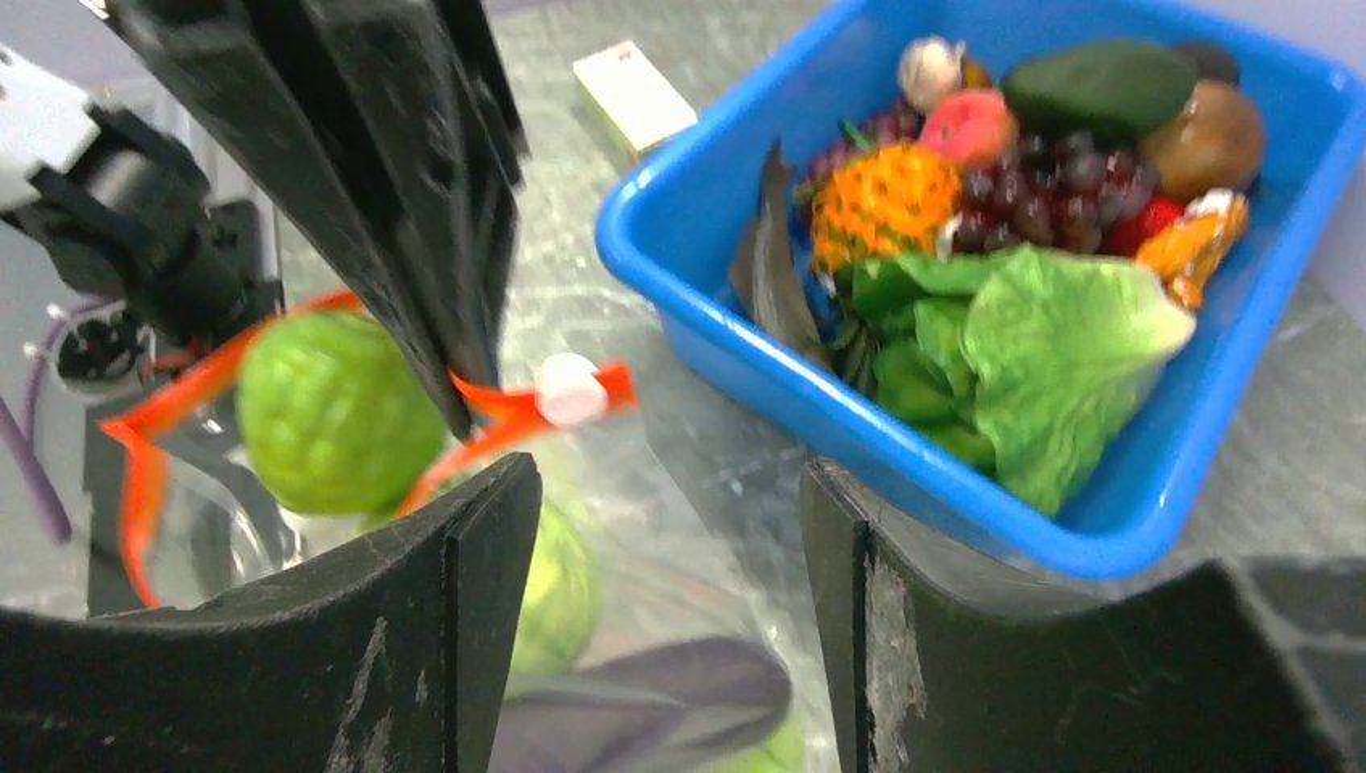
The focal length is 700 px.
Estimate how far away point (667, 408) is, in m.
0.456
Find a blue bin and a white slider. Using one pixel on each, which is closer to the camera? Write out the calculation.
Blue bin: pixel (680, 208), depth ≈ 40.7 cm
White slider: pixel (571, 395), depth ≈ 17.3 cm
Compare the depths: 17.3 < 40.7
Closer: white slider
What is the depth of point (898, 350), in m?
0.351
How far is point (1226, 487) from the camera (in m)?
0.425
